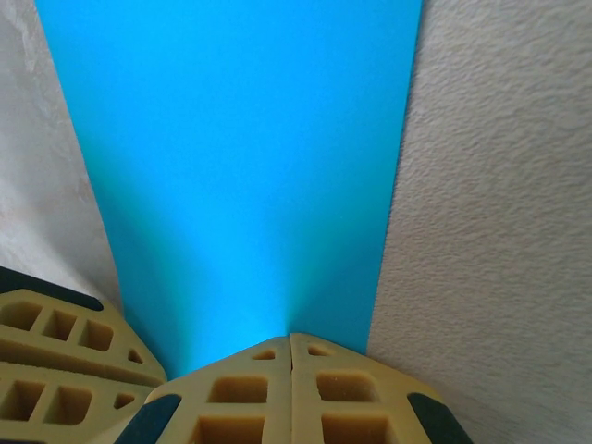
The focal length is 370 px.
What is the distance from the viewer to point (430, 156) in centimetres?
5.4

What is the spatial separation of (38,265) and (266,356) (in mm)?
177

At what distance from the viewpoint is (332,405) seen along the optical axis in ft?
0.197

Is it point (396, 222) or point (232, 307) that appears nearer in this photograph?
point (396, 222)

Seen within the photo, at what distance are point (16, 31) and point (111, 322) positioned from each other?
9.6cm

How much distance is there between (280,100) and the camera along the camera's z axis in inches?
2.50

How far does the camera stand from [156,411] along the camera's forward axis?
59mm

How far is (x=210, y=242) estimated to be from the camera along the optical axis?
9.5cm

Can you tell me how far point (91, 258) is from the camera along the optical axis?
148 millimetres

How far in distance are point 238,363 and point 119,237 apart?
7.2 centimetres

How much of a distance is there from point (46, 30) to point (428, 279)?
4.50 inches

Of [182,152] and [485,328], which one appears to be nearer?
[485,328]

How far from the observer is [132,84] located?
0.086 metres

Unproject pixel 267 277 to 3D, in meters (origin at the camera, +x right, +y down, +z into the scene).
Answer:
(-0.006, 0.014, 0.087)

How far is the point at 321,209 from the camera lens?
0.068m

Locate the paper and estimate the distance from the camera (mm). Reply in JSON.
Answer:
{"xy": [240, 157], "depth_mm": 75}

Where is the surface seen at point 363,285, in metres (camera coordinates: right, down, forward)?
(0.013, 0.013, 0.070)

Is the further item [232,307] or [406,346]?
[232,307]
